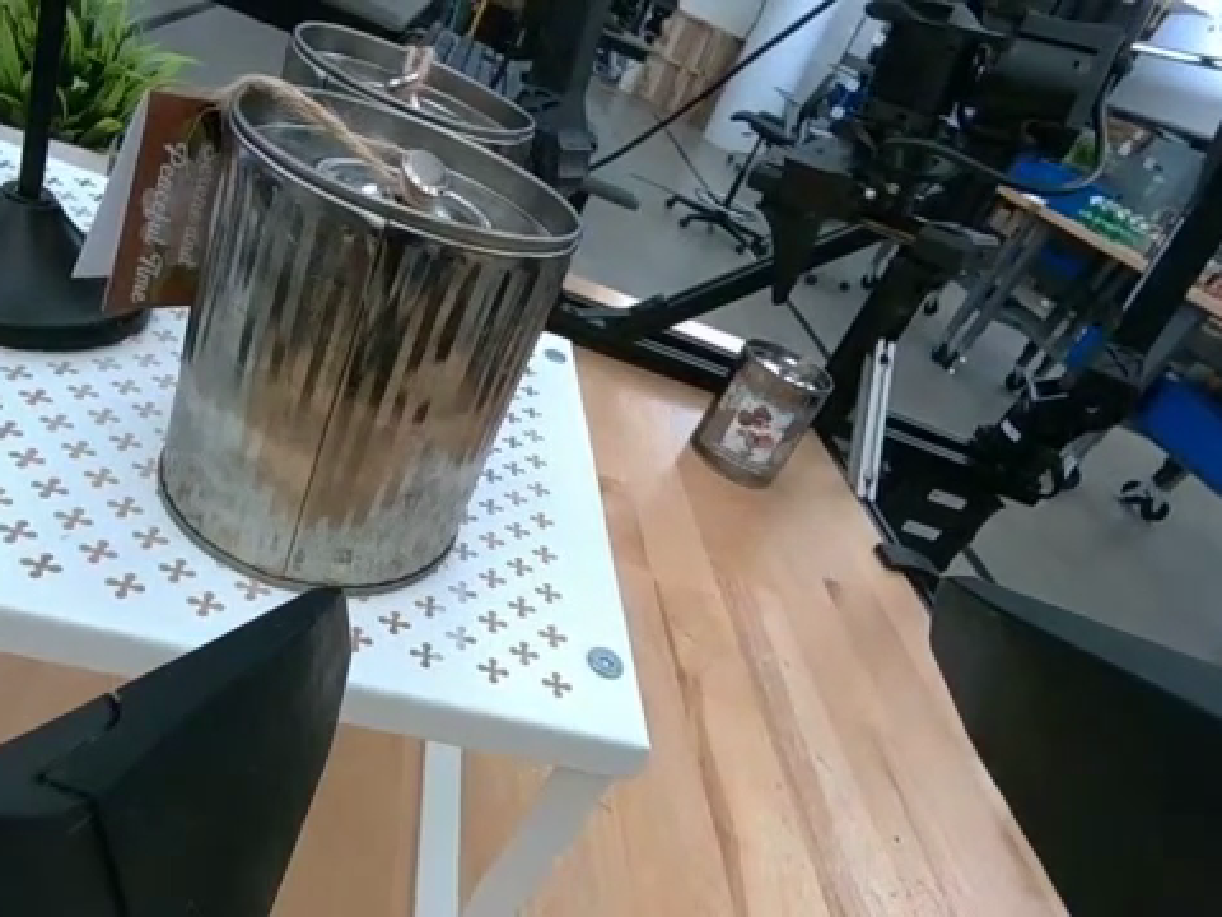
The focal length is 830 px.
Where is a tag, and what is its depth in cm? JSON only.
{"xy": [148, 233], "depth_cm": 17.6}
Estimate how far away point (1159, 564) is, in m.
3.319
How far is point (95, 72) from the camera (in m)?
0.484
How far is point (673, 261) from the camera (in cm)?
345.7
